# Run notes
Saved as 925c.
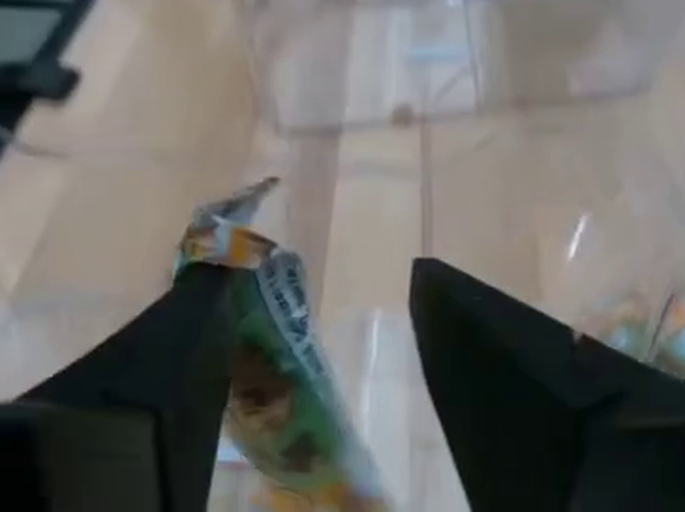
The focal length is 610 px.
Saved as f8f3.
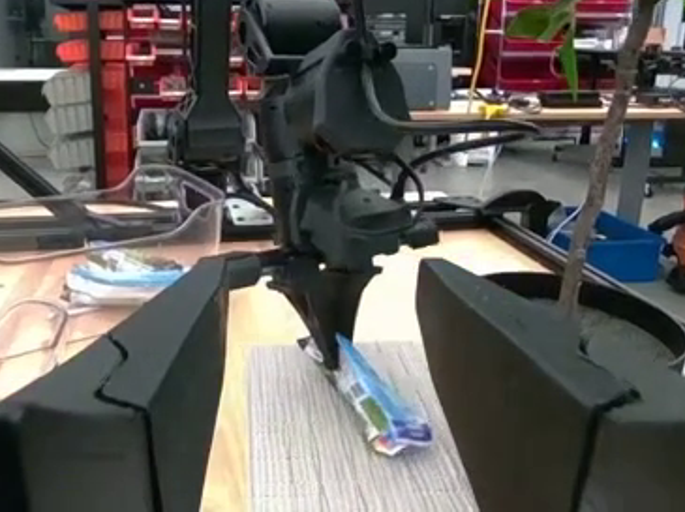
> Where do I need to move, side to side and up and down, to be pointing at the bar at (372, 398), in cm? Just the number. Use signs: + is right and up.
6.0, -22.4
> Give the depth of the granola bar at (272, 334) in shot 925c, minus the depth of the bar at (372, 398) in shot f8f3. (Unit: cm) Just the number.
-30.2
